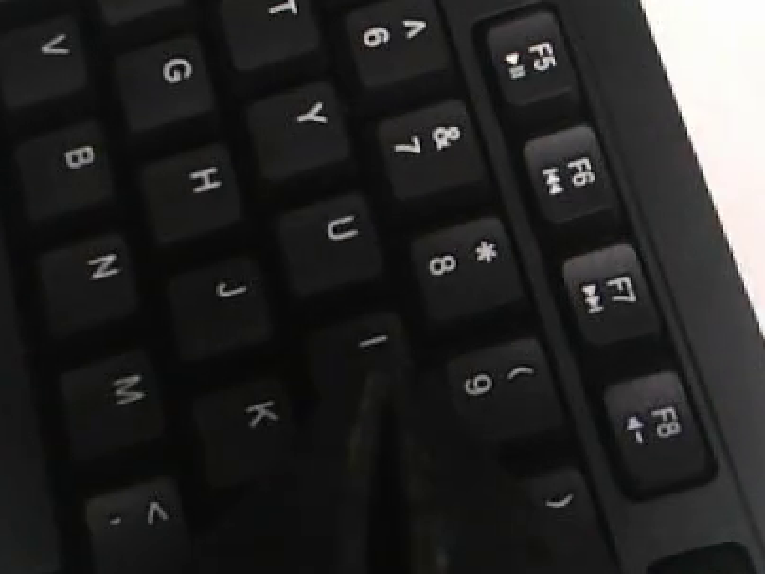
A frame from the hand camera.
### Which way to the keyboard at 150,74 from the tool tip, left or right? Use a full sentence.
With respect to the fingers, the keyboard at 150,74 is located on the left.

### What is the depth gap between the gripper fingertips and the keyboard at 150,74, along the approach direction only? Use a full sentence.
The keyboard at 150,74 lies ahead of the gripper tips, along the gripper axis, by 5.1 cm.

### In the gripper frame, where vertically is the keyboard at 150,74 compared with the gripper's line of pointing? Use a full sentence.
According to the wrist camera, the keyboard at 150,74 sits relative to the claw's center line at 4.3 cm up.

